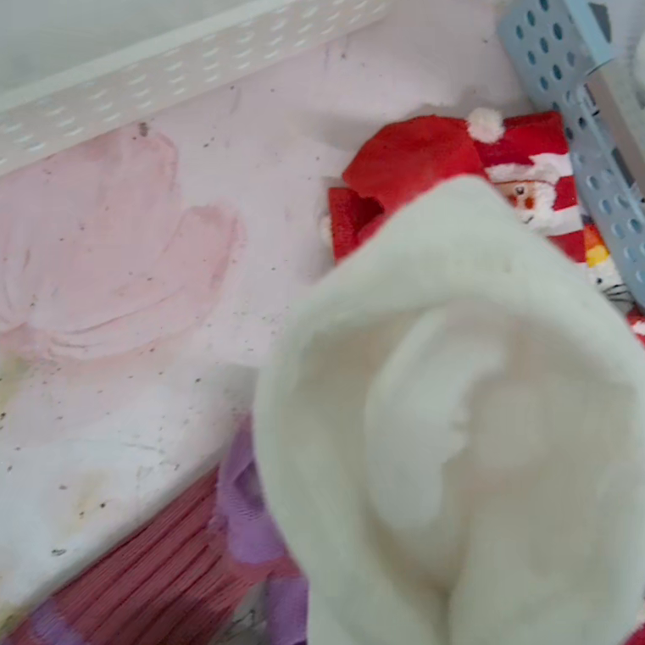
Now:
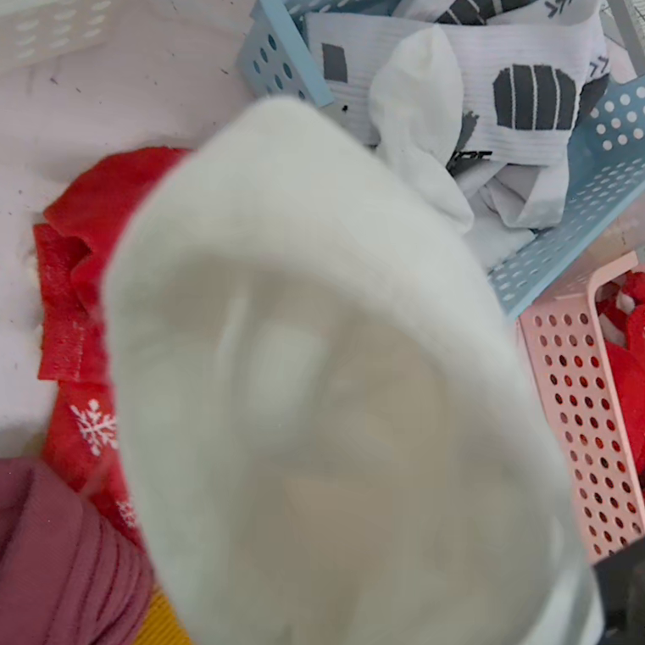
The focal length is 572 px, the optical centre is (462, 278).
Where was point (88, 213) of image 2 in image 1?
[375, 177]
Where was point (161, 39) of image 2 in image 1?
[431, 12]
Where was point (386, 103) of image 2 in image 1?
out of view
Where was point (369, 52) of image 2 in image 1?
[633, 10]
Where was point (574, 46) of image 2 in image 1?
out of view
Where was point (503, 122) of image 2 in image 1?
out of view
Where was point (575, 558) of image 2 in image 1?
moved
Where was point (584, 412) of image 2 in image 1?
out of view
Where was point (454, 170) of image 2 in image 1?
out of view
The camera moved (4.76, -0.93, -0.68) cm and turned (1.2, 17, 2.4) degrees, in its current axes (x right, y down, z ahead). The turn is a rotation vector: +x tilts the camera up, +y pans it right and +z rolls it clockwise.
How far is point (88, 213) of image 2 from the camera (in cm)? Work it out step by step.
In image 1: (375, 177)
Lens distortion: small, but non-square pixels can throw off triangulation
Depth ≈ 25.1 cm
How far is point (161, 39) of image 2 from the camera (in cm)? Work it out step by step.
In image 1: (431, 12)
Lens distortion: small, but non-square pixels can throw off triangulation
Depth ≈ 31.2 cm
